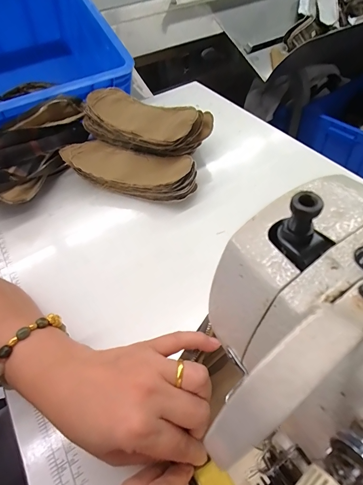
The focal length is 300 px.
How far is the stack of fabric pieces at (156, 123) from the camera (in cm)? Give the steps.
Edges: (84, 104), (209, 135)
True span ≈ 21.8 cm
Span in the image = sqrt((209 - 84)^2 + (135 - 104)^2) = 129 px
Depth = focal length * true span / span in the image = 300 * 21.8 / 129 = 50.7 cm
